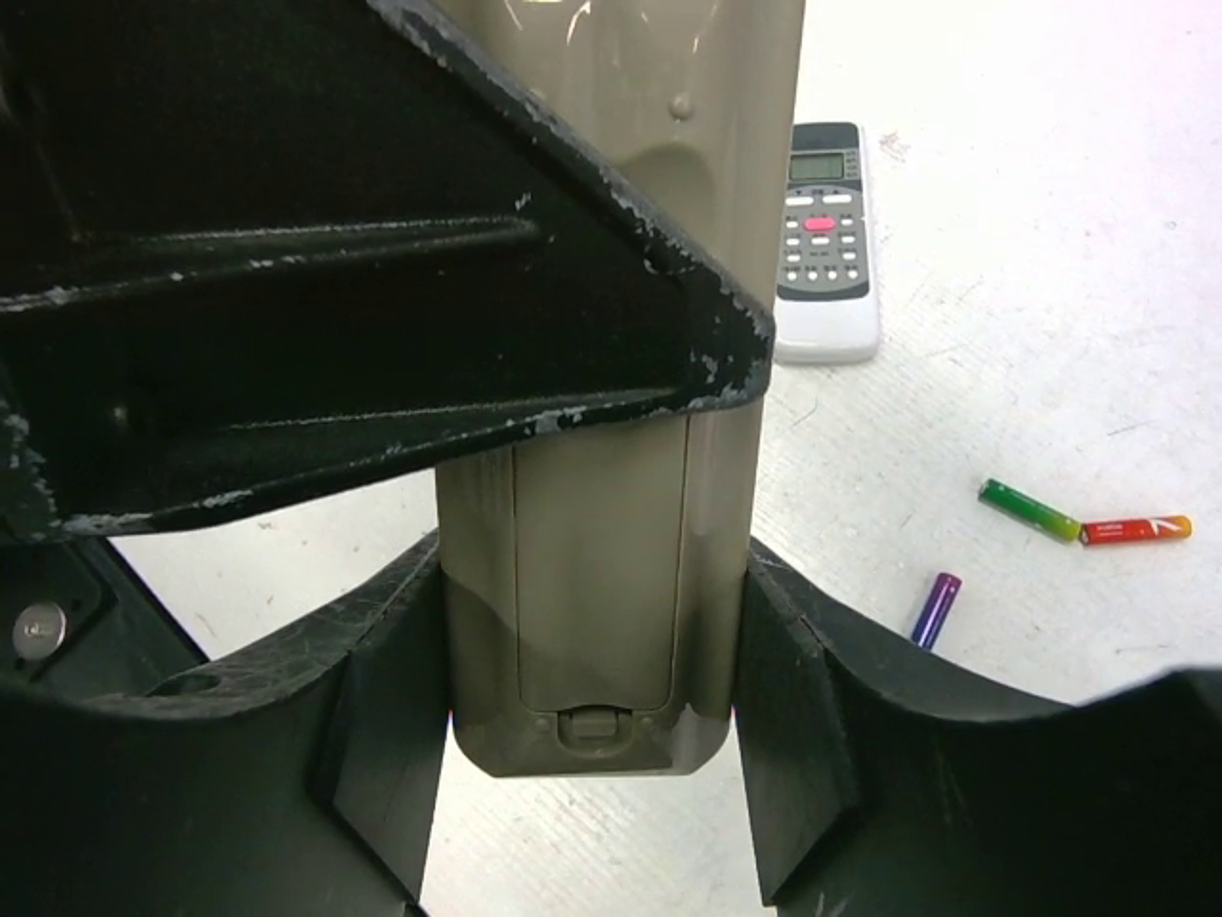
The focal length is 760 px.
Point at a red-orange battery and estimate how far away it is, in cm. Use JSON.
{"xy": [1165, 526], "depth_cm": 32.4}
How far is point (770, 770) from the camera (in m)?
0.11
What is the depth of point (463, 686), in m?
0.12
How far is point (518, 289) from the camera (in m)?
0.08
